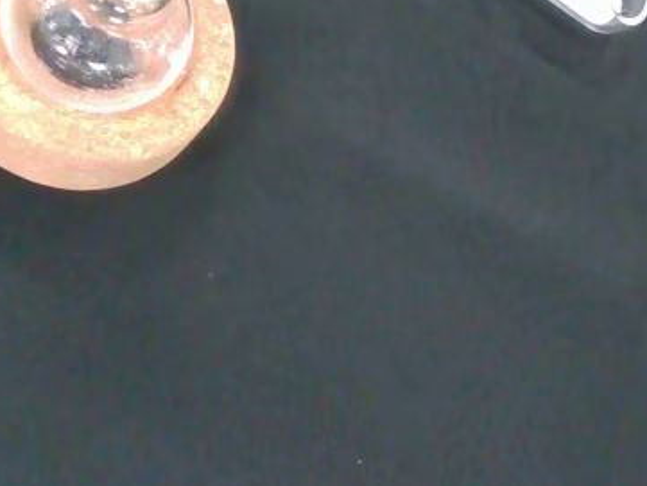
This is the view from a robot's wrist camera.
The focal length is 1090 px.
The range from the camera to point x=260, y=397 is 33.4 centimeters.
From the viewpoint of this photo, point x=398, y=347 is 35.4 centimeters away.
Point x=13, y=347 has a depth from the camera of 31.1 centimeters.
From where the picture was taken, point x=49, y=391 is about 31.2 centimeters away.
